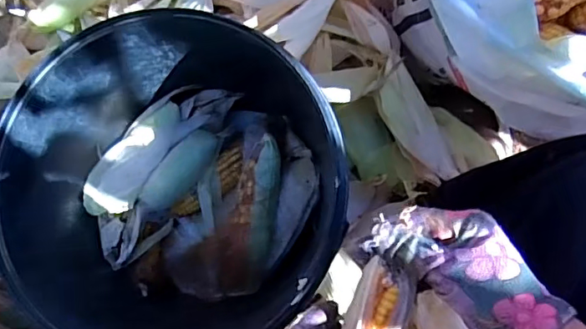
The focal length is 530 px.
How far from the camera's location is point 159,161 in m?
0.648

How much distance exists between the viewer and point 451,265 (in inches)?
13.33

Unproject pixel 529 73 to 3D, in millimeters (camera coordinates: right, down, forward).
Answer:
(209, -81, 479)

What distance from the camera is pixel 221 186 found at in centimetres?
67.7

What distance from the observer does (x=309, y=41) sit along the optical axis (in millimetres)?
712

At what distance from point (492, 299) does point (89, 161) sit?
1.536 ft

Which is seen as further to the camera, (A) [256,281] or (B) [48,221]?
(A) [256,281]

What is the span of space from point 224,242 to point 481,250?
0.393 metres

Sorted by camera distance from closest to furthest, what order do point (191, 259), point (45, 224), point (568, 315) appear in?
1. point (568, 315)
2. point (45, 224)
3. point (191, 259)

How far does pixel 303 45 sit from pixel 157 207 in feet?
0.935

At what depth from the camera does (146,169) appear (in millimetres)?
644

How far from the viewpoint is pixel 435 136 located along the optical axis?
73.8 cm

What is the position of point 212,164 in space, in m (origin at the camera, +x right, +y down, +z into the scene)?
(-0.102, 0.000, 0.669)

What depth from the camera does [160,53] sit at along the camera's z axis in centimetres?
54.2

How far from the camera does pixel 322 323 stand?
1.315ft

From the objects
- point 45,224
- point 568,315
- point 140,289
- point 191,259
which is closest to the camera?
point 568,315

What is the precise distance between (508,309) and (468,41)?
270 millimetres

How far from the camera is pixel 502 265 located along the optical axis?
333 millimetres

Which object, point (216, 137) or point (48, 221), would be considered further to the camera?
point (216, 137)

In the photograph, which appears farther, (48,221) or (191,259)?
(191,259)

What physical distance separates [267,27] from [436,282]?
44.0 centimetres

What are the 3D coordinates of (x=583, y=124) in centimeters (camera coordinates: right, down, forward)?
(29.3, -4.1, 55.2)

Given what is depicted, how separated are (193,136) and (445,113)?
0.358 metres
